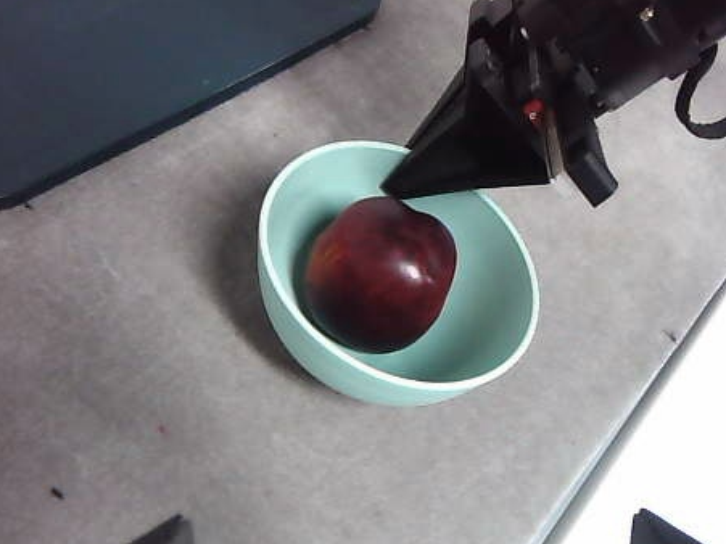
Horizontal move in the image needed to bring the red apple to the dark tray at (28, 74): left.
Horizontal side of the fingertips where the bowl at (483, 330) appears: right
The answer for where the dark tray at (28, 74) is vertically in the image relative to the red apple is up.
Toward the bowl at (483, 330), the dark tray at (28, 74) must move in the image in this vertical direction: down.
